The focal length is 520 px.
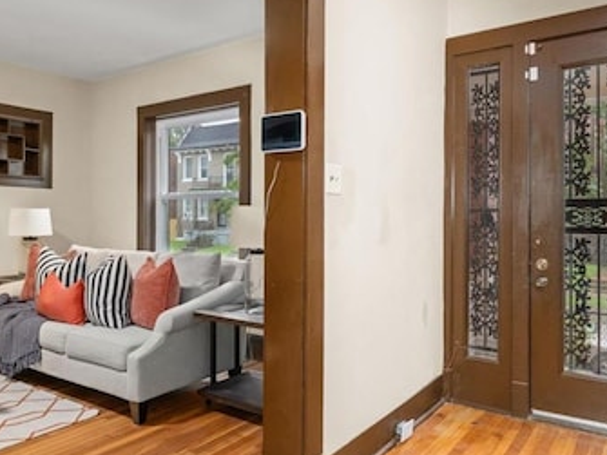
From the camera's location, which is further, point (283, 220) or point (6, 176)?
point (6, 176)

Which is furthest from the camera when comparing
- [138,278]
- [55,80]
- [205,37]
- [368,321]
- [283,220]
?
[55,80]

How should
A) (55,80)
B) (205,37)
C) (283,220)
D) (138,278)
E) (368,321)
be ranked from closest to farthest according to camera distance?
(283,220) < (368,321) < (138,278) < (205,37) < (55,80)

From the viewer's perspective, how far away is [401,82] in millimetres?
2671

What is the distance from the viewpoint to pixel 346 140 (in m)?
2.23

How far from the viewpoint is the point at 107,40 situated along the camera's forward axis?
4.42 metres

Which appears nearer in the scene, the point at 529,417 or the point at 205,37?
the point at 529,417

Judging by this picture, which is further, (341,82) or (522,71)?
(522,71)

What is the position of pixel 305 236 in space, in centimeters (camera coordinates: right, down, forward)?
(1, 3, 198)

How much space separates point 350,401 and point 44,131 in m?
4.55

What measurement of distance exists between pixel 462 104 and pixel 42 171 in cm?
431

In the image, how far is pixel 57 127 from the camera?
215 inches

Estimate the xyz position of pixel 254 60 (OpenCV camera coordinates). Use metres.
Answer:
(-0.42, -1.44, 4.43)

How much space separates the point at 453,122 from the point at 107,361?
8.19ft

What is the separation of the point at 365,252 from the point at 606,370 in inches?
59.3

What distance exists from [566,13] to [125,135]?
4.24 metres

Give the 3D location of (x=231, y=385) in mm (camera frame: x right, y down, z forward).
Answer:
(-452, 975, 3240)

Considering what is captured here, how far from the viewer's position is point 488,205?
3.09 m

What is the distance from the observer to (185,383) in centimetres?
320

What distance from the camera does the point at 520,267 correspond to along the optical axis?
2951mm

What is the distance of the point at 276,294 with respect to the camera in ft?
6.79

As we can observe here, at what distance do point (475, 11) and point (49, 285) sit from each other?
3.34 metres

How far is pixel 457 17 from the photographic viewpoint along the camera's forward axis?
315 cm
